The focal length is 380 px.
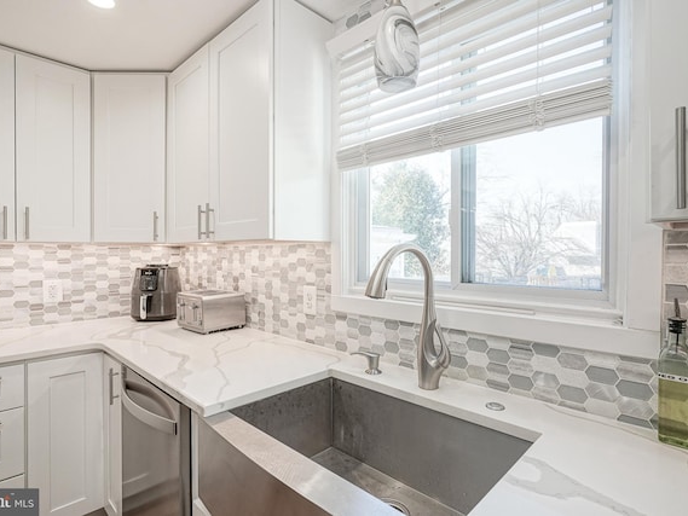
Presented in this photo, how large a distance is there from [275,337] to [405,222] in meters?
0.83

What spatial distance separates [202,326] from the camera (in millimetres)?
1812

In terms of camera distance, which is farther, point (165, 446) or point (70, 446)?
point (70, 446)

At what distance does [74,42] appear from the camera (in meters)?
1.74

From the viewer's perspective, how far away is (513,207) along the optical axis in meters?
1.19

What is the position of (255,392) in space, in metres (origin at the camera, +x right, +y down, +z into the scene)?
(-0.26, 0.39, 1.11)

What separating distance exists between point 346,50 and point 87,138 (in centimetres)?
148

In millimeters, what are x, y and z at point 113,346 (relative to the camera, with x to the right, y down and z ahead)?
(-998, 382, 1635)

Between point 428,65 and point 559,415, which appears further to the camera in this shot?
point 428,65

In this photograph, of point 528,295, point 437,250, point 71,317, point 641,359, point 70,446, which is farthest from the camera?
point 71,317

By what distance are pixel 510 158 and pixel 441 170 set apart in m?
0.23

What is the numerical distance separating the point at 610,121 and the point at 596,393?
2.31 ft

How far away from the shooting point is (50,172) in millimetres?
1896

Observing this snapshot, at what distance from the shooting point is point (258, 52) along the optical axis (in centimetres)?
146

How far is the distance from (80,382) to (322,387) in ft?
3.77

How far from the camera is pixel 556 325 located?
1004 mm

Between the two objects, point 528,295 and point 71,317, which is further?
point 71,317

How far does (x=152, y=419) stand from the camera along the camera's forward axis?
123 cm

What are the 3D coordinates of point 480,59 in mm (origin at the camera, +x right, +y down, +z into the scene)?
(409, -595, 1141)

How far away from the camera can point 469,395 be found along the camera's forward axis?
1083 mm

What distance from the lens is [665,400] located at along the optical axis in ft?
2.64

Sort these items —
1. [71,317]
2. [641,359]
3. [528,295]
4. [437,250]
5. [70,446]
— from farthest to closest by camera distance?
[71,317] → [70,446] → [437,250] → [528,295] → [641,359]

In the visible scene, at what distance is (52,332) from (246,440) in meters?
1.61
